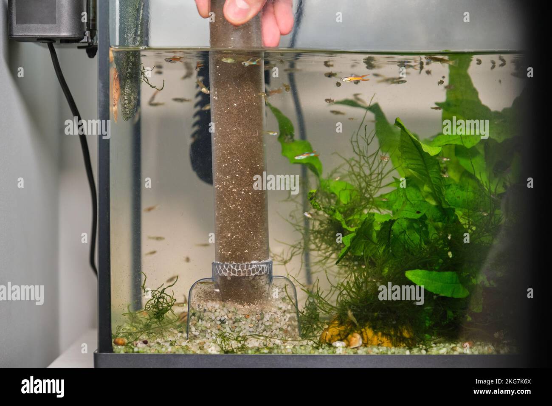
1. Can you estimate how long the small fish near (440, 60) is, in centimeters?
My estimate is 2.4 centimeters.
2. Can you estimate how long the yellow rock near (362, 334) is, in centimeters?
My estimate is 6.3 centimeters.
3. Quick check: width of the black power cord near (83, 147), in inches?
Looks like 0.2 inches.
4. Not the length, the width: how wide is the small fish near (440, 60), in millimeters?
Around 4 millimeters across.
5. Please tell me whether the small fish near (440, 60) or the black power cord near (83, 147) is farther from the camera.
The black power cord is further away.
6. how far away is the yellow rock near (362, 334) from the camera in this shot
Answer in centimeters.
I'd estimate 52.4 centimeters.
